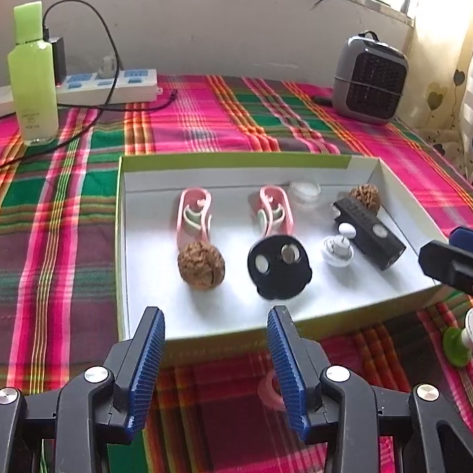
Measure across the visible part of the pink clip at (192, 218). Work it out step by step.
True span ≈ 2.3 cm
Opposite edges: (177, 218), (211, 218)
Span in the image = 211 - 177 = 34 px
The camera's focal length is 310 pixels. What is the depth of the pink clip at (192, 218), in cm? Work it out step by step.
Depth = focal length × true span / span in the image = 310 × 2.3 / 34 = 21.0 cm
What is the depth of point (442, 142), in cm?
60.7
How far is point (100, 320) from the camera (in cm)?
16.4
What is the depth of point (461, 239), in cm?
14.5
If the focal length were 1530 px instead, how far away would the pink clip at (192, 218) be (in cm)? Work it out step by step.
Depth = focal length × true span / span in the image = 1530 × 2.3 / 34 = 103.5 cm
